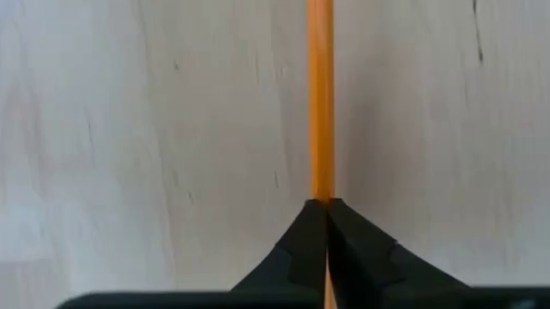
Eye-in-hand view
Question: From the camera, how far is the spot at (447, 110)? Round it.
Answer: 11 cm

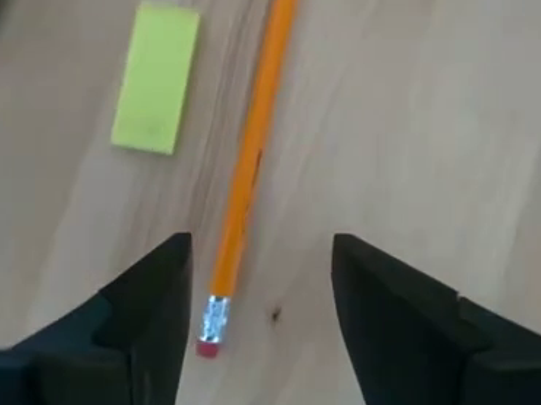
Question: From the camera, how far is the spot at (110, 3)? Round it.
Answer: 15 cm

